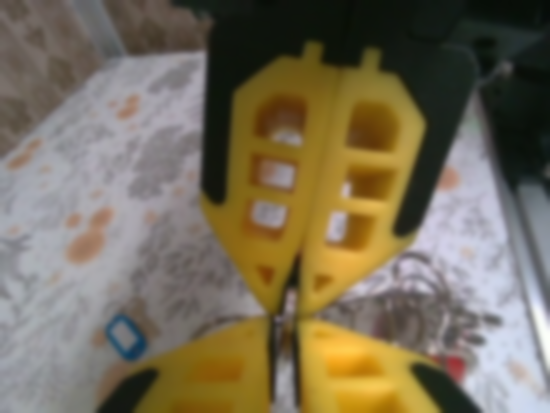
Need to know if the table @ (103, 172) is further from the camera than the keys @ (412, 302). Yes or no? Yes.
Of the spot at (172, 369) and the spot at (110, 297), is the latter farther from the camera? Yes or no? Yes.
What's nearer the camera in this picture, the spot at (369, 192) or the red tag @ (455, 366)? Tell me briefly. The nearer one is the spot at (369, 192).
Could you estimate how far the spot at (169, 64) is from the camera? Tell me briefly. Depth: 26.3in.
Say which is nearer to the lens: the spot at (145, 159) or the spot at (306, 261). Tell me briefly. I'd say the spot at (306, 261).
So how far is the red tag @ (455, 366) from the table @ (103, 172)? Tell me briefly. Roughly 18.4in.
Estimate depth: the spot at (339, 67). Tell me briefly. Its depth is about 2.7in.
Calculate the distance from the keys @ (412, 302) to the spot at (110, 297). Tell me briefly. Approximately 11.0in.
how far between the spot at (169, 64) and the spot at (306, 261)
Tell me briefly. Just about 27.3in.
